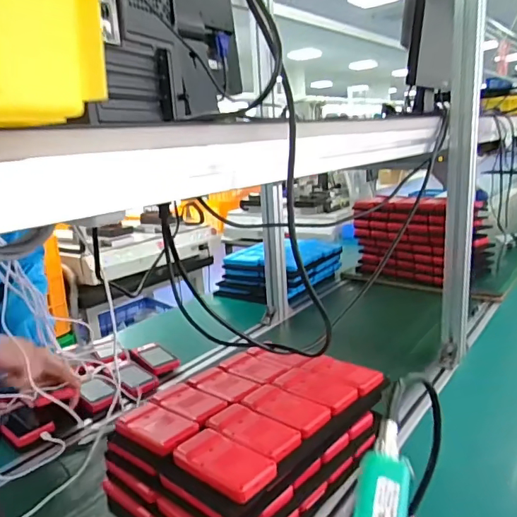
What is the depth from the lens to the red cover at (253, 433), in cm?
60.7
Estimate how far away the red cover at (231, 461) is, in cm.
55.2
